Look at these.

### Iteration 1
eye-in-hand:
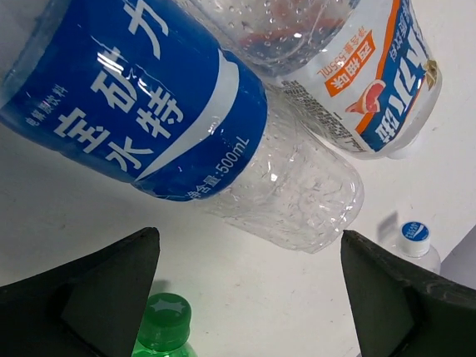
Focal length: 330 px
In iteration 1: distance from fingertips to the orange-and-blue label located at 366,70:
3.3 in

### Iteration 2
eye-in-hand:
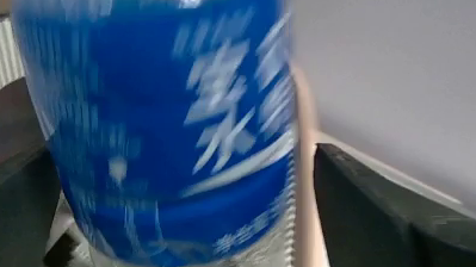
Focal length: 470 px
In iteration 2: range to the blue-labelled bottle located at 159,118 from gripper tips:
1.8 in
